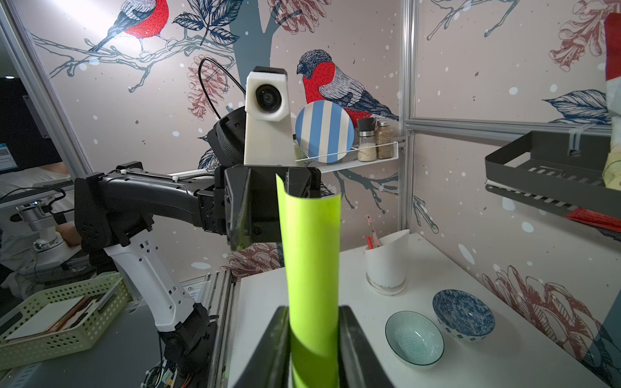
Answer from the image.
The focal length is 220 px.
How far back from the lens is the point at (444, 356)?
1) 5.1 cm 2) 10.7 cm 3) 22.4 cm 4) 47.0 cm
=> 4
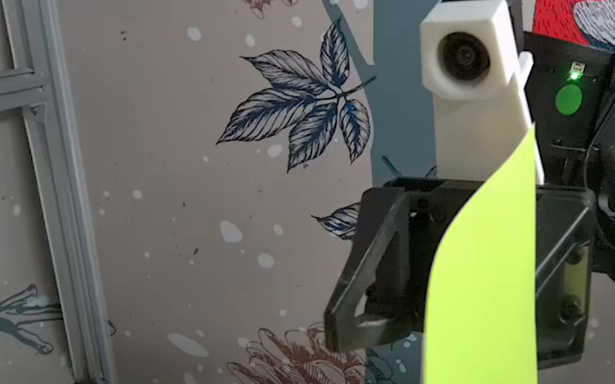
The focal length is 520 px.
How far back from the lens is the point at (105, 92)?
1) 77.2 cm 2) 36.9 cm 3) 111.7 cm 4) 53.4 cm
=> 1
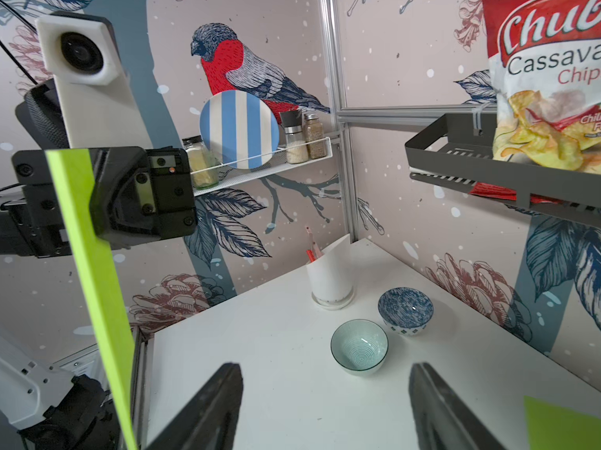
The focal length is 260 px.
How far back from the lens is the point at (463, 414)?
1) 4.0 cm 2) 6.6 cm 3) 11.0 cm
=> 2
